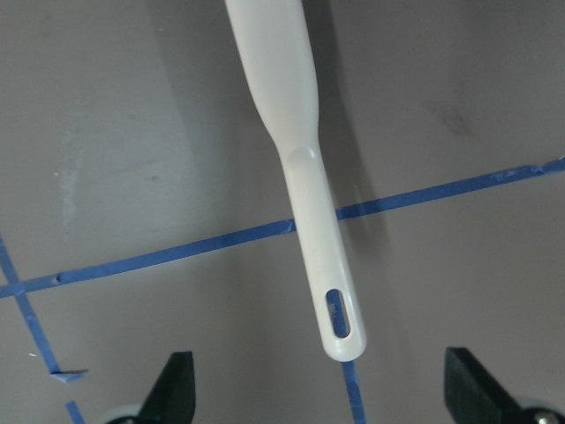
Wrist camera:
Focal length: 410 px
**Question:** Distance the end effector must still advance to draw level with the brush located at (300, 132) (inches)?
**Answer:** 3.0 inches

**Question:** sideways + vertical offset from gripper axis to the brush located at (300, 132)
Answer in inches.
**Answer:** 0.2 inches to the left / 3.7 inches up

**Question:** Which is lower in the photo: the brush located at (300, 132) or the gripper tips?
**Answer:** the gripper tips

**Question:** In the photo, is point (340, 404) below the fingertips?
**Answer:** yes

